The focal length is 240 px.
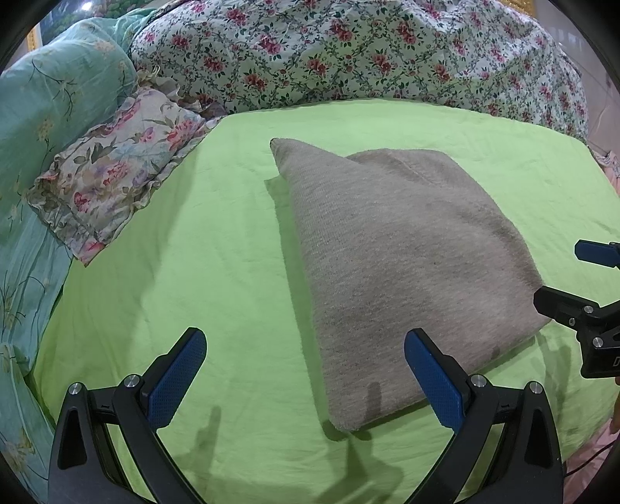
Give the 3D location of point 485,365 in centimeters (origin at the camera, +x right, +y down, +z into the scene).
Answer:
(13.8, 8.1, 13.2)

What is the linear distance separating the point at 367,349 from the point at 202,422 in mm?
156

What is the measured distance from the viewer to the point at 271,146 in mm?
296

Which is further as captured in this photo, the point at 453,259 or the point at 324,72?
the point at 324,72

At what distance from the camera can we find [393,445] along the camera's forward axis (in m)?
0.13

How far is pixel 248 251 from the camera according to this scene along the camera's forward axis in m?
0.27

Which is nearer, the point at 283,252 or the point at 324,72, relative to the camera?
the point at 283,252

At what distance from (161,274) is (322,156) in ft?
0.80

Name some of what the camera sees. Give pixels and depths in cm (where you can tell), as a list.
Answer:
- beige knit sweater [399, 264]: 16.6 cm
- frilled floral pillow [112, 175]: 31.1 cm
- teal cover [47, 101]
- lime green sheet [202, 271]: 26.1 cm
- floral quilt [349, 50]

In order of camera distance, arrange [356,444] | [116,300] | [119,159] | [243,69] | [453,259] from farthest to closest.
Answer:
1. [243,69]
2. [119,159]
3. [116,300]
4. [453,259]
5. [356,444]

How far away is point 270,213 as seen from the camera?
0.30 meters

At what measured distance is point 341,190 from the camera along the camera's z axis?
20.1 centimetres

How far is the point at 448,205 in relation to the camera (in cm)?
19.8

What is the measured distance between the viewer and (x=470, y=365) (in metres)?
0.13

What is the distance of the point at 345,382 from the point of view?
14.2 centimetres

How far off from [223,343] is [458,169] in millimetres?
324

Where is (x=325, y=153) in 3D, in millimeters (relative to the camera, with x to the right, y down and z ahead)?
(21, -117, 244)

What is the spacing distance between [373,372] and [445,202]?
170mm
